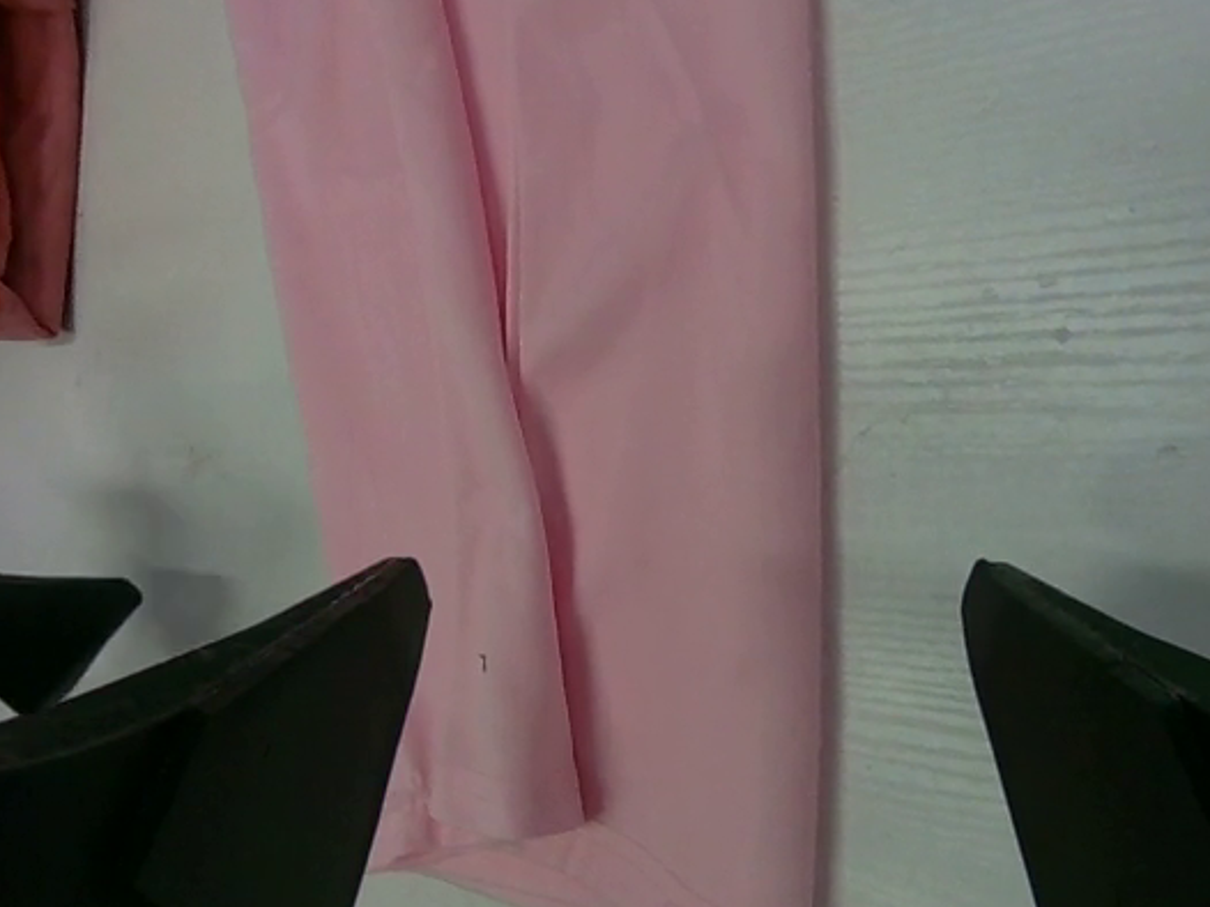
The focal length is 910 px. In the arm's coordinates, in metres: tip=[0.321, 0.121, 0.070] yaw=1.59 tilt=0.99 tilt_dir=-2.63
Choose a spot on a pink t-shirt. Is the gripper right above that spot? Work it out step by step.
Pink t-shirt: pixel (532, 111)
Where the gripper would land: (870, 537)
Error right in the picture ≈ -0.099 m
Error up in the picture ≈ 0.114 m
Picture right, in the arm's axes = (cos(yaw), sin(yaw)) = (cos(1.59), sin(1.59)) = (-0.019, 1.000)
Picture up, in the arm's axes = (-sin(yaw), cos(yaw)) = (-1.000, -0.019)
Move = error right × picture right + error up × picture up = -0.099 × (-0.019, 1.000) + 0.114 × (-1.000, -0.019) = (-0.112, -0.101) m
New position = tip + move = (0.321, 0.121) + (-0.112, -0.101) = (0.209, 0.020) m
Distance to move = √((-0.112)² + (-0.101)²) = 0.151 m
Lined up (within 0.02 m)? 0.151 ≥ 0.02, so no
